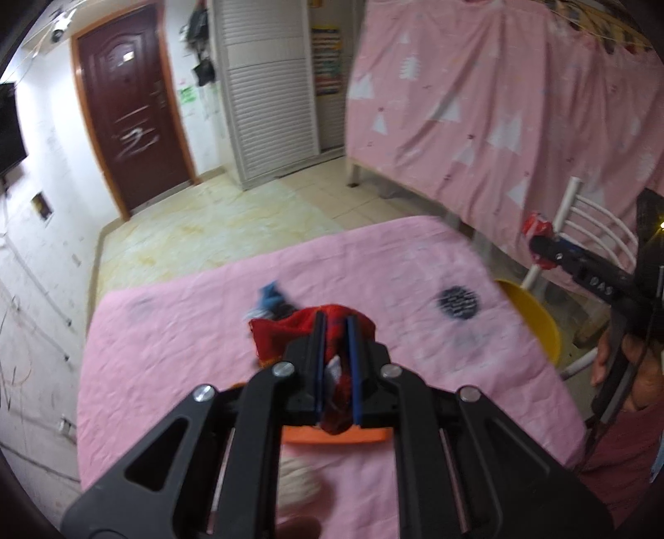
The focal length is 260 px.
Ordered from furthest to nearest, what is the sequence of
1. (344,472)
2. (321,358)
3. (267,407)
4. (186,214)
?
(186,214), (344,472), (321,358), (267,407)

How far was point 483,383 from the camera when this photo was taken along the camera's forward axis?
0.641 feet

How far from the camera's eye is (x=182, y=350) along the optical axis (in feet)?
0.78

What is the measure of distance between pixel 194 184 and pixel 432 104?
221.5 cm

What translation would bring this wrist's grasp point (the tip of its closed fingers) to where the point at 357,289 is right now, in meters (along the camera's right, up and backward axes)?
(0.025, 0.004, -0.166)

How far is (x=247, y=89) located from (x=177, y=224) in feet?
3.84

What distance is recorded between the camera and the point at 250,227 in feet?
5.39

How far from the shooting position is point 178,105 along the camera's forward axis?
5.350 feet

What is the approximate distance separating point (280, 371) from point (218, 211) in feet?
6.57

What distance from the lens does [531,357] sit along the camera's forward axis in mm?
206

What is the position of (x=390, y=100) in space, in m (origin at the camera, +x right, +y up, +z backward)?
(0.328, 0.970, -1.287)

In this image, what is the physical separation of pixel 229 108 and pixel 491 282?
192.7cm

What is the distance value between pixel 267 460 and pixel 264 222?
172.9 cm

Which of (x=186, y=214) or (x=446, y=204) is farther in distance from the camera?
(x=186, y=214)

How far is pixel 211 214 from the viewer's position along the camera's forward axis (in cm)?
179.0

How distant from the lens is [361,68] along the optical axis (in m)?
1.30

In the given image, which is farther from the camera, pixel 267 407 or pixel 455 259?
pixel 455 259

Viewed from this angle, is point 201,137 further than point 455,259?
Yes

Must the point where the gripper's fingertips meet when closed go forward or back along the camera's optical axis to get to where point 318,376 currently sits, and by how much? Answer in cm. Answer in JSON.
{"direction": "back", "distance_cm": 5.7}

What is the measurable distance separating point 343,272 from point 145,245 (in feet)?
6.41

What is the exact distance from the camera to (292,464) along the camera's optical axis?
0.528 ft

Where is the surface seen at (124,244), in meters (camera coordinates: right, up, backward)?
(-1.776, 0.150, -1.606)

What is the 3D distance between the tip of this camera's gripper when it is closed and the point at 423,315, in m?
0.17

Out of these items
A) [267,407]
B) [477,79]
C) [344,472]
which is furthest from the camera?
[477,79]

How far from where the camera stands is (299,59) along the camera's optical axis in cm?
154.5

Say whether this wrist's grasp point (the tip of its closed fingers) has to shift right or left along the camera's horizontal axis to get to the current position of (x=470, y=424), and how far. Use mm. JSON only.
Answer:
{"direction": "right", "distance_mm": 36}

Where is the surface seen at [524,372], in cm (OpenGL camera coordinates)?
(19.7, -11.5, -19.5)
